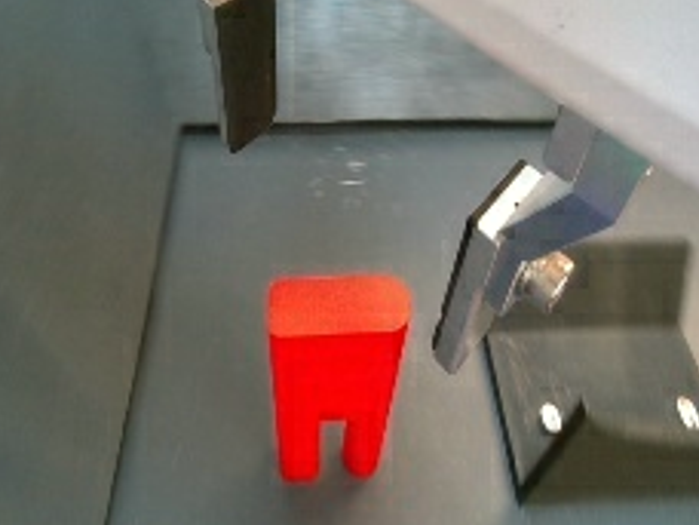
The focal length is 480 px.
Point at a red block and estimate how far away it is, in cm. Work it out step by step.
Location: (335, 345)
Edges: (274, 379), (393, 379)
Span in pixels = 393 - 274 = 119 px
True span: about 4.7 cm
Distance from the camera = focal length * true span / span in pixels = 480 * 4.7 / 119 = 19.0 cm
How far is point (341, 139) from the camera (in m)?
0.37
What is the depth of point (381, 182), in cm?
35.3
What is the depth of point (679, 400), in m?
0.26
